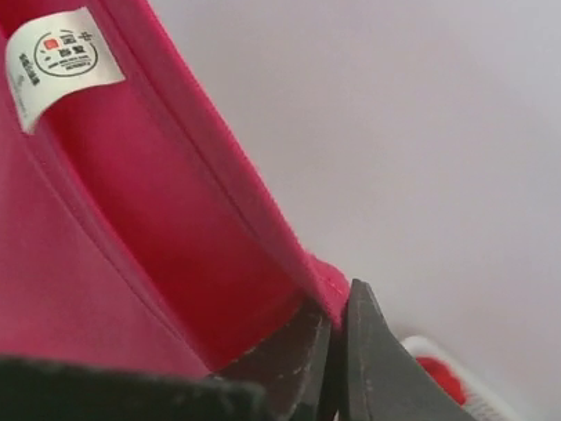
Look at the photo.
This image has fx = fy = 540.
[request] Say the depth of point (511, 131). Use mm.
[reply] Approximately 477 millimetres
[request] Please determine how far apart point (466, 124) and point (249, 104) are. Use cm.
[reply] Approximately 23.3 centimetres
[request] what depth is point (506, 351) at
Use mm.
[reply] Approximately 619 millimetres
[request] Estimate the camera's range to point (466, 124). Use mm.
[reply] Approximately 494 millimetres
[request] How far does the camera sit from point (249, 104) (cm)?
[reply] Approximately 59.3 centimetres
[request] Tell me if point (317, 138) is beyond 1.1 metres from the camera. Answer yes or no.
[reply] No
